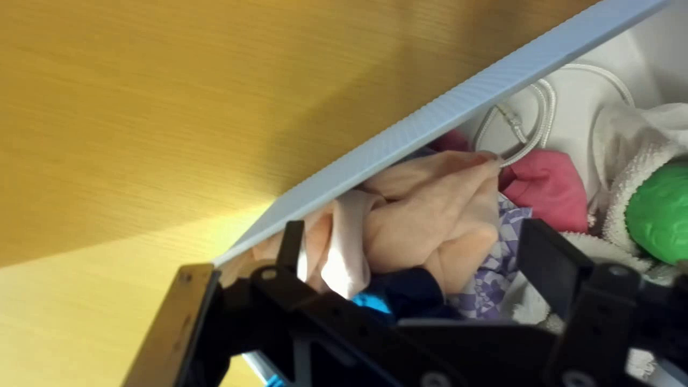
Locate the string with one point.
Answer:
(550, 107)

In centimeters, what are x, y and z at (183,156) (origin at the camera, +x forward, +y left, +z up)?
(41.3, 16.9, 4.0)

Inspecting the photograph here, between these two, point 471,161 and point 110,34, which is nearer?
point 471,161

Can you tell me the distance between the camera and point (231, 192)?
1.378ft

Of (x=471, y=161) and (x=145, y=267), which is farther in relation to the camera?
(x=145, y=267)

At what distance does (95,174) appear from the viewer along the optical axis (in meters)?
0.426

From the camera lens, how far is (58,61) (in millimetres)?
398

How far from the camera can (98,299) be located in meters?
0.458

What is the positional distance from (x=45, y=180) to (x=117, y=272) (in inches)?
4.95

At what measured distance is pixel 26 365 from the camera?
1.627ft

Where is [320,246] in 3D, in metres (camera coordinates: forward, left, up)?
(0.241, 0.015, -0.031)

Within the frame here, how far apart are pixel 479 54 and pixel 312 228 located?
0.238 metres

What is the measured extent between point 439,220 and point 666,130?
0.643 ft

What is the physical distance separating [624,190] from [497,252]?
118mm

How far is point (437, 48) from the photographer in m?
0.362

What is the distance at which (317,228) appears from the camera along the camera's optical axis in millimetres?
241

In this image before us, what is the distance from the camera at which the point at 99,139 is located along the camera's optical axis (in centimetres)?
41.5
